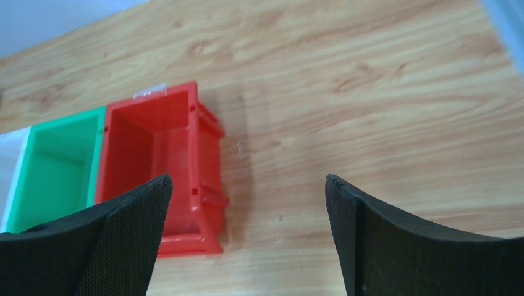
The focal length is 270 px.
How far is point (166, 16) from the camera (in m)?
0.459
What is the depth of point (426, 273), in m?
0.060
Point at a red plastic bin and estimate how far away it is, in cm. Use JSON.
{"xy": [164, 132], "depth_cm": 37.2}
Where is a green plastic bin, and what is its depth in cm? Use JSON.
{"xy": [59, 169], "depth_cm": 35.8}
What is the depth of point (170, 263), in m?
0.311
